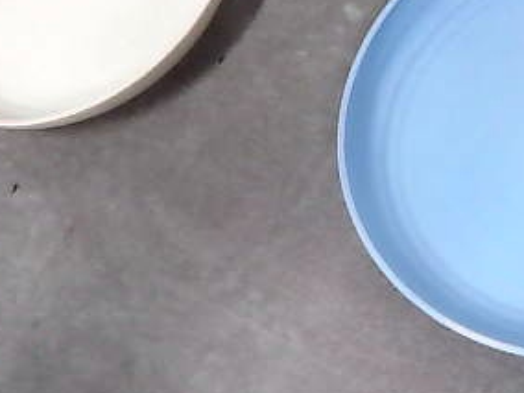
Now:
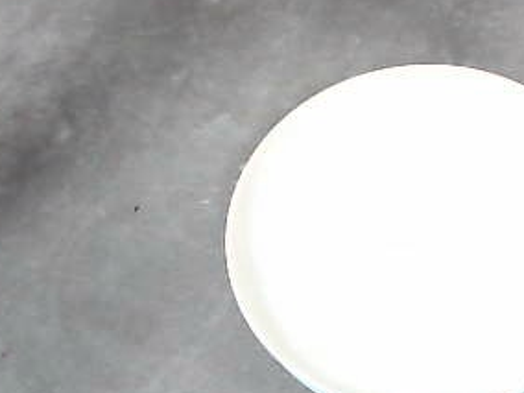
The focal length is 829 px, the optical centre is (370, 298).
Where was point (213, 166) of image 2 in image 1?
[314, 8]
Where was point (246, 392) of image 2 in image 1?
[337, 297]
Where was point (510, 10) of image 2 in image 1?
out of view
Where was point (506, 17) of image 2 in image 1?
out of view
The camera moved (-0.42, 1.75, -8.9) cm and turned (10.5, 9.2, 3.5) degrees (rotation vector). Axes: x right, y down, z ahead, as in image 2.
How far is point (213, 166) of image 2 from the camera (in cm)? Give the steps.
In image 1: (314, 8)
Lens distortion: small
Without the rotation = (314, 8) rotated by (-10.5, -9.2, -3.5) degrees = (170, 173)
Parallax in x = 170 - 213 = -43 px
Pixels from centre = 170 - 370 = -200 px
Depth = (focal length * move right - pixels from centre * move ahead) / parallax = (829 * (-0.42) - (-200) * (-8.9)) / (-43) = (-348.18 - 1780) / (-43) = -2128.18 / (-43) = 49.5 cm
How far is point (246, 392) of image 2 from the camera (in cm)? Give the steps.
In image 1: (337, 297)
Lens distortion: small
Without the rotation = (337, 297) rotated by (-10.5, -9.2, -3.5) degrees = (204, 459)
Parallax in y = 459 - 392 = 67 px
Pixels from centre = 459 - 298 = 161 px
Depth = (focal length * move down - pixels from centre * move ahead) / parallax = (829 * 1.75 - 161 * (-8.9)) / 67 = (1450.75 - (-1432.9)) / 67 = 2883.65 / 67 = 43.0 cm
